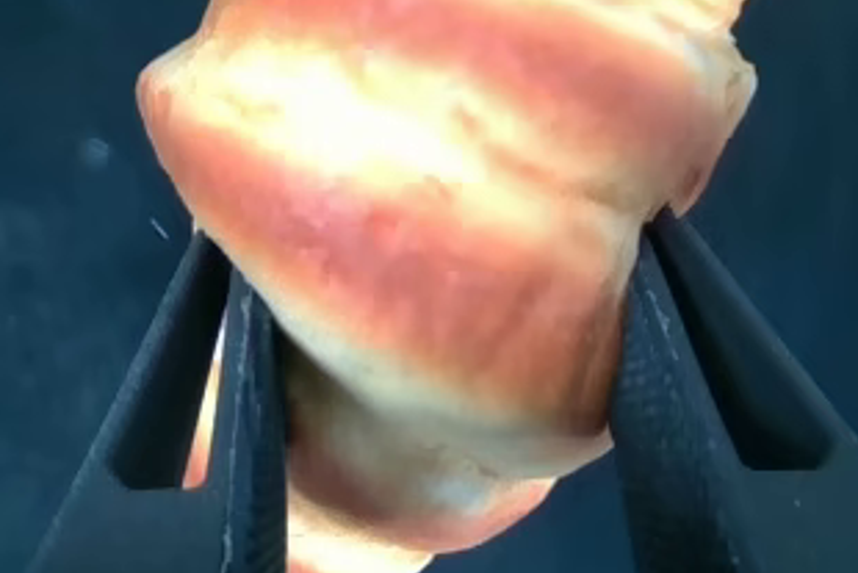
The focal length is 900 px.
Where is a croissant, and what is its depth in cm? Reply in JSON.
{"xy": [474, 181], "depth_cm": 9.0}
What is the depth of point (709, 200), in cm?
19.8
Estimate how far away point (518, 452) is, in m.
0.097
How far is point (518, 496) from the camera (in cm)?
11.0
